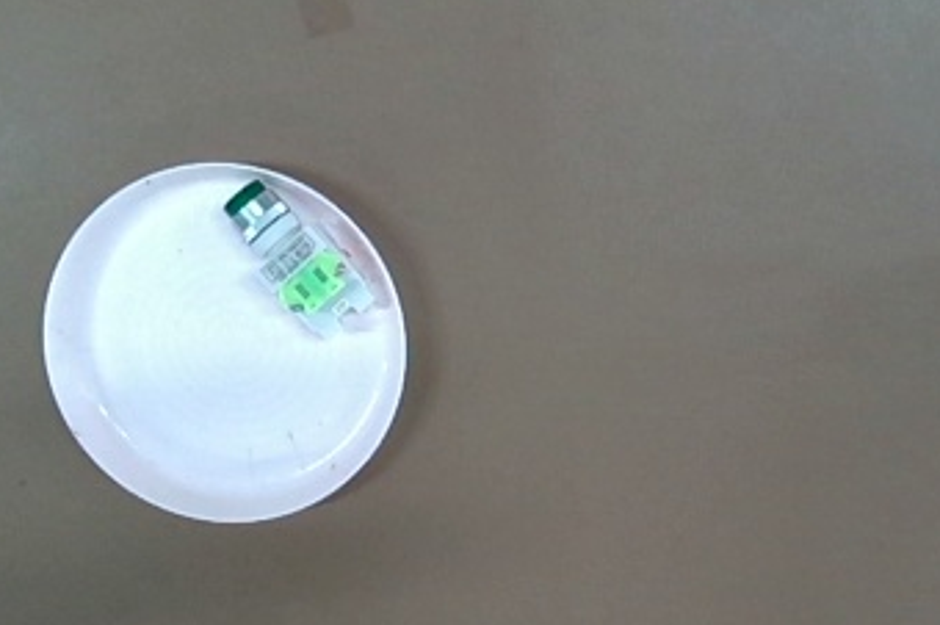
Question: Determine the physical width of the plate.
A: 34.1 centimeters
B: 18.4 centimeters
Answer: B

